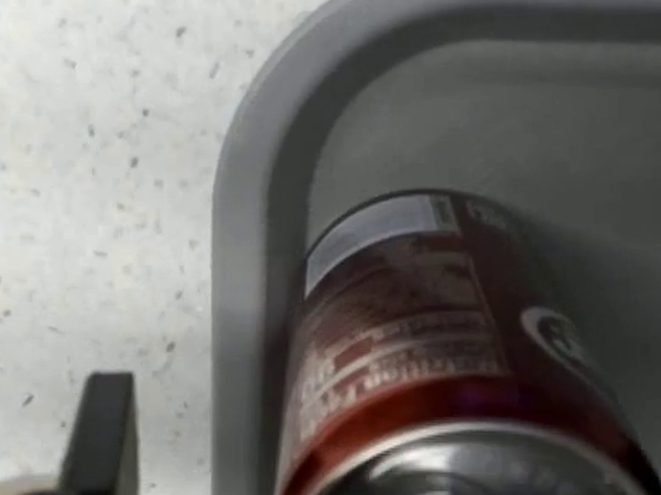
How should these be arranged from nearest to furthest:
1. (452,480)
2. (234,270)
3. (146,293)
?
(452,480), (234,270), (146,293)

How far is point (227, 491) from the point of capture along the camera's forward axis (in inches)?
9.51

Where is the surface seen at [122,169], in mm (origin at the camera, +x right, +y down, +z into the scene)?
(-48, -18, 233)

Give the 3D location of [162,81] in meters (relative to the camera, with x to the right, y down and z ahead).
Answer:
(-0.037, -0.037, 0.227)

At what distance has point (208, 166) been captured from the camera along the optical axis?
0.765ft

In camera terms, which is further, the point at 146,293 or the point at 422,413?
the point at 146,293

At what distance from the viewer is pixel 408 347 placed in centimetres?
15.6

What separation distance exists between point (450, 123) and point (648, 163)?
0.04 m

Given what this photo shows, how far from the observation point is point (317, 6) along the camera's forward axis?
22.2 cm

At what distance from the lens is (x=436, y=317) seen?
0.16 m

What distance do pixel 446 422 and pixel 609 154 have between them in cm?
11.2

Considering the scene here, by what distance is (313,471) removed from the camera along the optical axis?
14.2cm

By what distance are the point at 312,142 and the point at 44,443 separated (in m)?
0.11

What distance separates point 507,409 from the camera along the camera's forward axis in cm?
13.8

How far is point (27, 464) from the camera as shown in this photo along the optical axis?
260 millimetres

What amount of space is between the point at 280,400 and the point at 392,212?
57mm

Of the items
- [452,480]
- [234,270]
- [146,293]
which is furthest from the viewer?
[146,293]

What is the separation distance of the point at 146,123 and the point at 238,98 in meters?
0.02

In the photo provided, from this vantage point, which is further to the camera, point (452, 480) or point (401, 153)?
point (401, 153)

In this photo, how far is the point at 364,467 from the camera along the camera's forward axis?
5.44 inches

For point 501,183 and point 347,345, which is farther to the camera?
point 501,183

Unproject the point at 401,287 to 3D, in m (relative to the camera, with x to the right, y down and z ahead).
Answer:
(0.012, 0.007, 0.177)

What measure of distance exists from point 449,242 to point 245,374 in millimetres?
62
